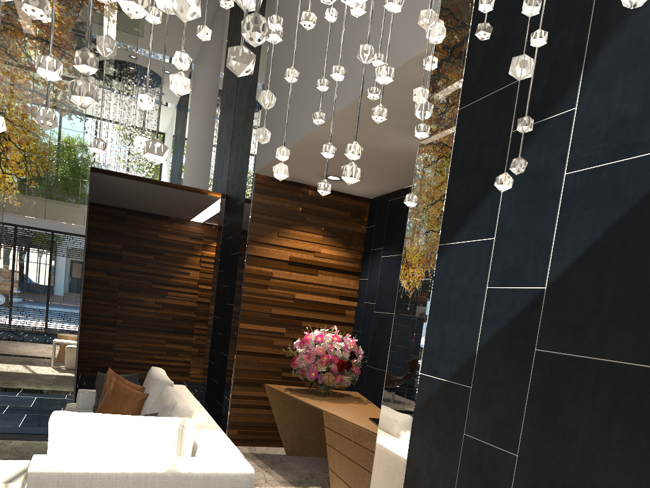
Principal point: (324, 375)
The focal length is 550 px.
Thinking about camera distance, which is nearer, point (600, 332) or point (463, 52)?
point (600, 332)

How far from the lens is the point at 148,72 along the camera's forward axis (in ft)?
3.97

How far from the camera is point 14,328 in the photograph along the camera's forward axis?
6.07 meters

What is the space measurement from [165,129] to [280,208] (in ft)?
6.38

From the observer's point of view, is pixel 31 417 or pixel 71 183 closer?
pixel 71 183

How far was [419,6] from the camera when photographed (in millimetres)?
2656

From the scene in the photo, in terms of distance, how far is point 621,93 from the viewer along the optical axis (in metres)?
1.55

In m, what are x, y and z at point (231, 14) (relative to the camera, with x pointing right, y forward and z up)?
(-1.10, 6.42, 4.23)

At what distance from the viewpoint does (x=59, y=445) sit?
8.66ft

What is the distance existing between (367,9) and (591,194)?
7.66 feet

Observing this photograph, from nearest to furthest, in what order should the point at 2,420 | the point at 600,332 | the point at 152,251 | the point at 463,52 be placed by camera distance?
the point at 600,332 → the point at 463,52 → the point at 2,420 → the point at 152,251

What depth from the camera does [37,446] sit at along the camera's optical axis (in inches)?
194

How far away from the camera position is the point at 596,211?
1.60 m

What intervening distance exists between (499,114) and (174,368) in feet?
27.3

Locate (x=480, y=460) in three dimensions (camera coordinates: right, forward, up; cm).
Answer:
(57, 200, -31)

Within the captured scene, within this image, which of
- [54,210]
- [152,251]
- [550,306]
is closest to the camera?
[550,306]

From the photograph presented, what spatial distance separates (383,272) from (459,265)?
3.40m

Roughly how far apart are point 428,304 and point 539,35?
1285mm

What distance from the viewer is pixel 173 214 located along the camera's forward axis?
8.95 m

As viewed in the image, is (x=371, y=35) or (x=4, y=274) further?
(x=4, y=274)

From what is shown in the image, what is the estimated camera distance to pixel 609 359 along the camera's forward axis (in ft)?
5.00

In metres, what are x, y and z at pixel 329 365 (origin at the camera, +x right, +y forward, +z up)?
(0.04, 4.90, 0.09)

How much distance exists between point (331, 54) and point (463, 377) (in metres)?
2.74
